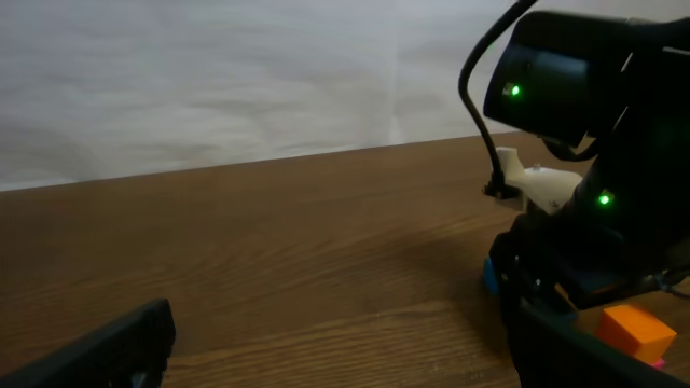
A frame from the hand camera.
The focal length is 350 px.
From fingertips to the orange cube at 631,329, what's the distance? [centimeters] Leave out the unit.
22.7

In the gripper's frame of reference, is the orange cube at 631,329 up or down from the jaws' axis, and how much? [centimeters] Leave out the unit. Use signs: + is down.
9.9

